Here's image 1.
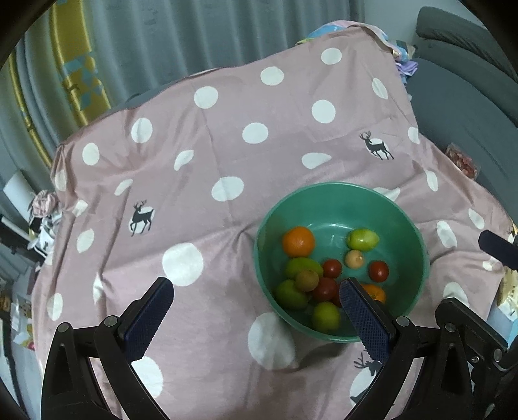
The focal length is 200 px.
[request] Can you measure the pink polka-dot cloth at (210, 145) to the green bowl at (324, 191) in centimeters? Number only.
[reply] 34
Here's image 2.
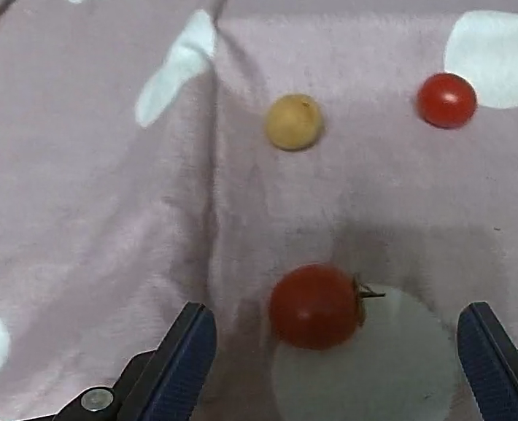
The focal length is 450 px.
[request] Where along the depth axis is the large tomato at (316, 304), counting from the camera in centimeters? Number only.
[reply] 14
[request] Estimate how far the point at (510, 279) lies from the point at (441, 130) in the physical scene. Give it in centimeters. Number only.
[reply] 9
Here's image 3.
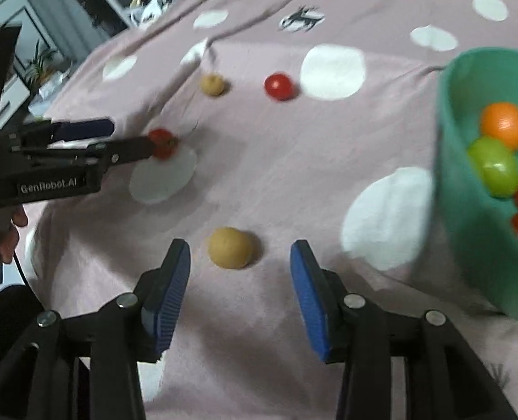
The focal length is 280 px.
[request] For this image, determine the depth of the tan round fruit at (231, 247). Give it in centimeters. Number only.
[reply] 17
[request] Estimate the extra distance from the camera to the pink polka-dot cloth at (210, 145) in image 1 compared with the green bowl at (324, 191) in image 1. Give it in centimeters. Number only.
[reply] 21
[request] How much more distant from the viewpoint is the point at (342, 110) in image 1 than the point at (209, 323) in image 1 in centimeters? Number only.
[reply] 22
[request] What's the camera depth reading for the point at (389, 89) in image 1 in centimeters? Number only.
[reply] 39
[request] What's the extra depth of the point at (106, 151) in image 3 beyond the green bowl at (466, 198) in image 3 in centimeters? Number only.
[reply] 6
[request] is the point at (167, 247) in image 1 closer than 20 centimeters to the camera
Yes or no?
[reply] no
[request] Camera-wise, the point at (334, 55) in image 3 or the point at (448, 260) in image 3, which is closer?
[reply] point at (448, 260) in image 3
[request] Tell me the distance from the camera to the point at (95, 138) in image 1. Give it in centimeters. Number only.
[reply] 41
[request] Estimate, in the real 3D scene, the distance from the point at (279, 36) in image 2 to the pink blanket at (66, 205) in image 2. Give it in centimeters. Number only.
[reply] 14
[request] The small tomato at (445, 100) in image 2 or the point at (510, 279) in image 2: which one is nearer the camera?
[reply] point at (510, 279) in image 2
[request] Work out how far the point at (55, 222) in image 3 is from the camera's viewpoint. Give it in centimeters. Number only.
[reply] 21
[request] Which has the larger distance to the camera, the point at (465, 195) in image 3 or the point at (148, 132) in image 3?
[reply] point at (148, 132) in image 3
